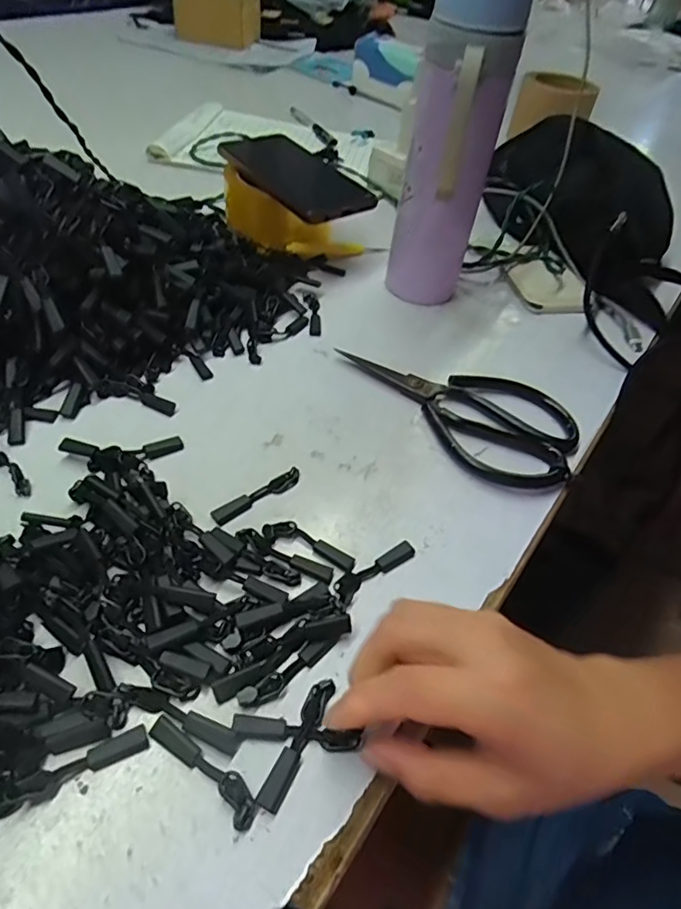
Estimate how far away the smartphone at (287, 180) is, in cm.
49.3
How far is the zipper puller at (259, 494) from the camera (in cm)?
32.0
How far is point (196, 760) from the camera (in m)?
0.223
